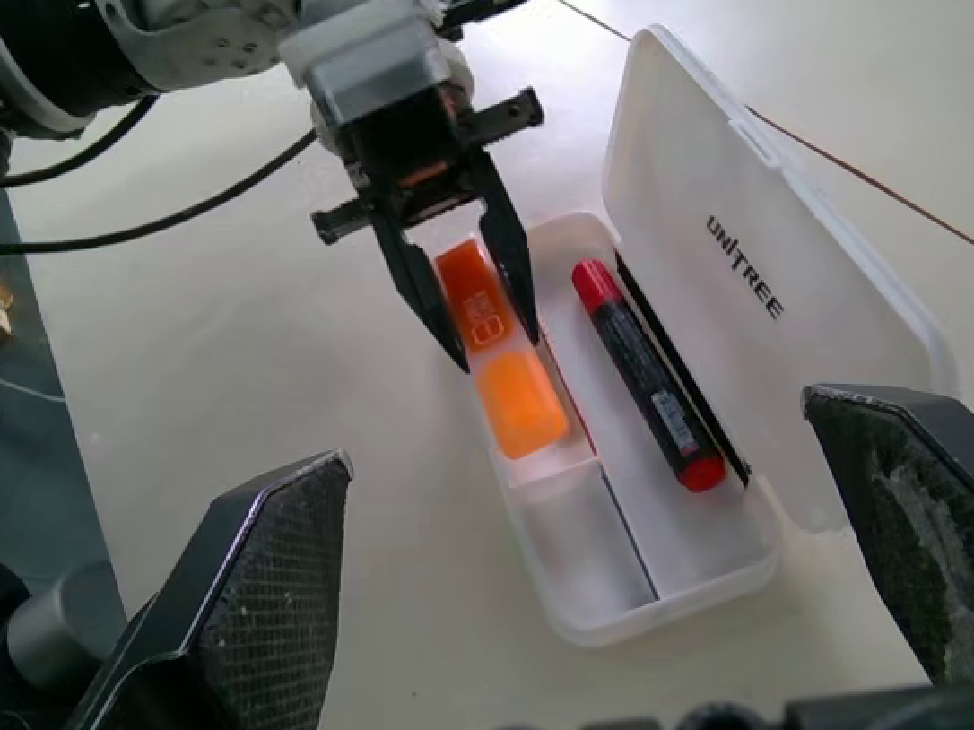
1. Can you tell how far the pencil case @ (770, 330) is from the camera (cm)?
The pencil case @ (770, 330) sits about 23.2 centimetres away.
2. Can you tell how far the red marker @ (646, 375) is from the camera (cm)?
The red marker @ (646, 375) sits about 28.2 centimetres away.
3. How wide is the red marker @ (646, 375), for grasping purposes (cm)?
Maybe 1.8 centimetres.
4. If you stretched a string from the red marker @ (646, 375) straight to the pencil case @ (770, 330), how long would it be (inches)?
That's roughly 2.4 inches.
